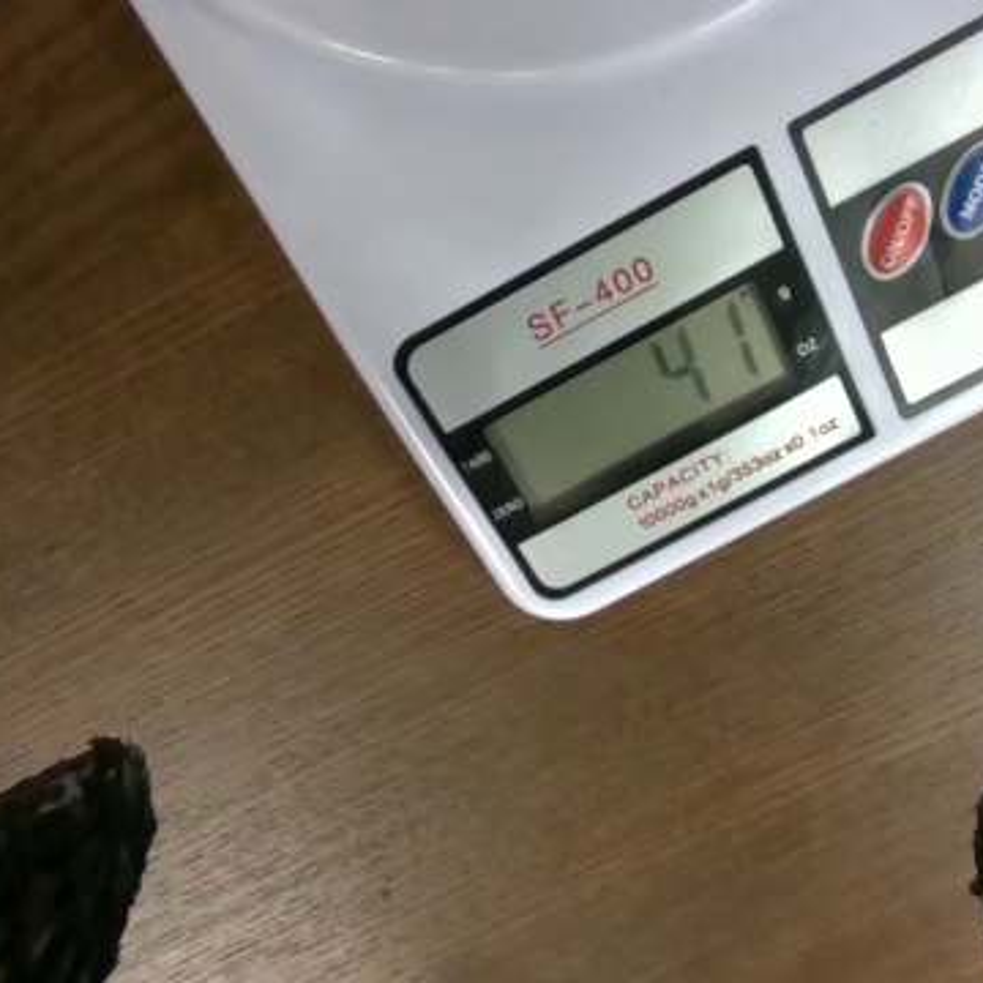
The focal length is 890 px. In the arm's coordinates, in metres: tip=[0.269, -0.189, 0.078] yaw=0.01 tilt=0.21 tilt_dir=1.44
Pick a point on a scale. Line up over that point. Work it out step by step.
Scale: at (703, 236)
Going straight down, the gripper lands at: (564, 581)
Offset right in the image ≈ 0.023 m
Offset up in the image ≈ 0.062 m
Image right, in the arm's axes = (cos(yaw), sin(yaw)) = (cos(0.01), sin(0.01)) = (1.000, 0.010)
Image up, in the arm's axes = (-sin(yaw), cos(yaw)) = (-0.010, 1.000)
Move = offset right · image right + offset up · image up = 0.023 · (1.000, 0.010) + 0.062 · (-0.010, 1.000) = (0.022, 0.062) m
New position = tip + move = (0.269, -0.189) + (0.022, 0.062) = (0.291, -0.127) m
Length of the move = √(0.022² + 0.062²) = 0.066 m
Already lined up (within 0.02 m)? 0.066 ≥ 0.02, so no
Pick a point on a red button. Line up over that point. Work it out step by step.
Red button: at (896, 230)
Going straight down, the gripper lands at: (564, 581)
Offset right in the image ≈ 0.056 m
Offset up in the image ≈ 0.063 m
Image right, in the arm's axes = (cos(yaw), sin(yaw)) = (cos(0.01), sin(0.01)) = (1.000, 0.010)
Image up, in the arm's axes = (-sin(yaw), cos(yaw)) = (-0.010, 1.000)
Move = offset right · image right + offset up · image up = 0.056 · (1.000, 0.010) + 0.063 · (-0.010, 1.000) = (0.055, 0.064) m
New position = tip + move = (0.269, -0.189) + (0.055, 0.064) = (0.324, -0.125) m
Length of the move = √(0.055² + 0.064²) = 0.084 m
Already lined up (within 0.02 m)? 0.084 ≥ 0.02, so no
